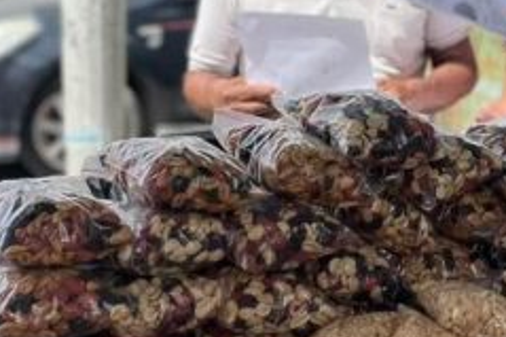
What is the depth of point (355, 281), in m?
1.787
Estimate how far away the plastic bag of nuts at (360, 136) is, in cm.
185.8
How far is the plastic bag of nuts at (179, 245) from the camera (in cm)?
170.0
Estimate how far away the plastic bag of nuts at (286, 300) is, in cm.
173.1
